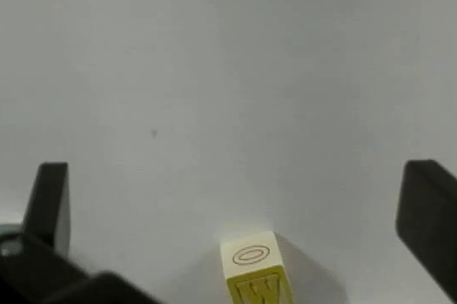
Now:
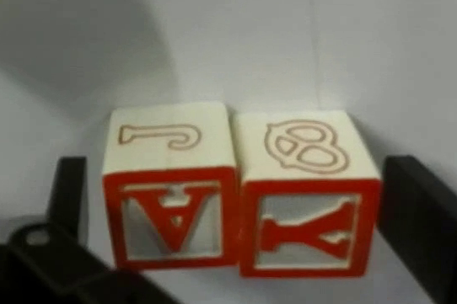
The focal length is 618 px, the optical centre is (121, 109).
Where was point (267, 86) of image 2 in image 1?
out of view
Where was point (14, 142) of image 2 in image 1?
out of view
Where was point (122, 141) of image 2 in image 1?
out of view
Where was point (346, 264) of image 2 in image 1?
out of view
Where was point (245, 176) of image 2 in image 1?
out of view
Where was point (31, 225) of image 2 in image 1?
on the gripper
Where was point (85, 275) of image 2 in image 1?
on the gripper
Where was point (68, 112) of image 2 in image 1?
out of view
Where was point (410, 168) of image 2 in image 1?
on the gripper
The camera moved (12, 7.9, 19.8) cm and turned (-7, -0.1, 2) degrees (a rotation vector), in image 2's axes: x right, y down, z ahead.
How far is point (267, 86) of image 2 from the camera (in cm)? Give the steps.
Same point in image 1: out of view, so can't triangulate
Depth by eye ~ 15.8 cm
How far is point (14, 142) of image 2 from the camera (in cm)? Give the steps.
Same point in image 1: out of view, so can't triangulate
Depth by eye ~ 17.1 cm
